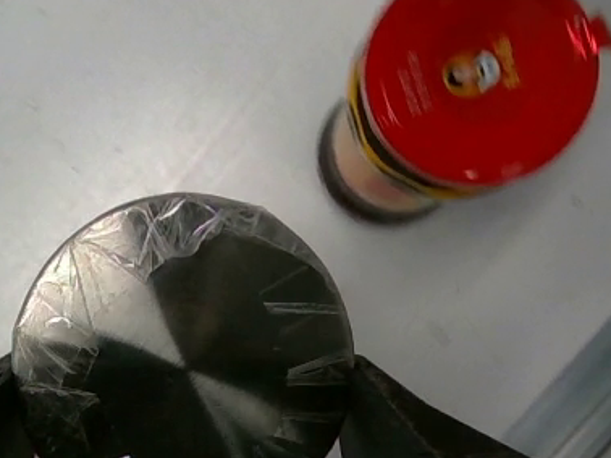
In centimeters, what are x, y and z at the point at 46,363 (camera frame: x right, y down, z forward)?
(-5.0, 2.6, 11.5)

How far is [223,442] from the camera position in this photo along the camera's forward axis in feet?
0.390

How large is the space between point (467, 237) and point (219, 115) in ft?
0.443

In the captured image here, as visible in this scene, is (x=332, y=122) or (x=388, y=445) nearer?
(x=388, y=445)

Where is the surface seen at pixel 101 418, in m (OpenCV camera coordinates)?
(-0.039, 0.036, 0.115)

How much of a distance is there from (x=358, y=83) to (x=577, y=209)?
177mm

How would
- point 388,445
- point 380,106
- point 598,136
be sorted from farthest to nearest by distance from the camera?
point 598,136, point 380,106, point 388,445

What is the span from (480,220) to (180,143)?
0.151 meters

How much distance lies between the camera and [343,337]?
0.128 meters

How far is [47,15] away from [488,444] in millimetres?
303

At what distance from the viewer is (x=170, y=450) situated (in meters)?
0.117

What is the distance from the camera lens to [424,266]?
0.320m

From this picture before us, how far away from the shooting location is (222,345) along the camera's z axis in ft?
0.394

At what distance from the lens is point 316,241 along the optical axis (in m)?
0.316

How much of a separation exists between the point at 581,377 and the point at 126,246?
0.891ft

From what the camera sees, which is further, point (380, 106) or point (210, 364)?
point (380, 106)

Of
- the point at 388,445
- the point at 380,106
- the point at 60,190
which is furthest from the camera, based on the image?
the point at 60,190

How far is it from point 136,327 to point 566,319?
26.1cm

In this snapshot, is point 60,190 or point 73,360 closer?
point 73,360

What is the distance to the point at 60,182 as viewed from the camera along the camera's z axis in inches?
12.06

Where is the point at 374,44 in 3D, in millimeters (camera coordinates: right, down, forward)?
(19, -51, 190)

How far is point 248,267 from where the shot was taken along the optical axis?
0.123 meters

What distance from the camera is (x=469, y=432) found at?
0.098 meters
